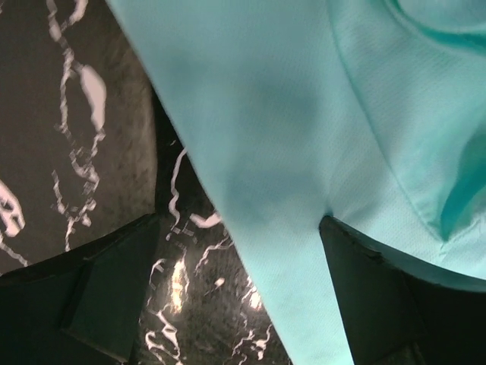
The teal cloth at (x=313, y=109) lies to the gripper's right.
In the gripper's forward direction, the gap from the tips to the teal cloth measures 2.1 cm.
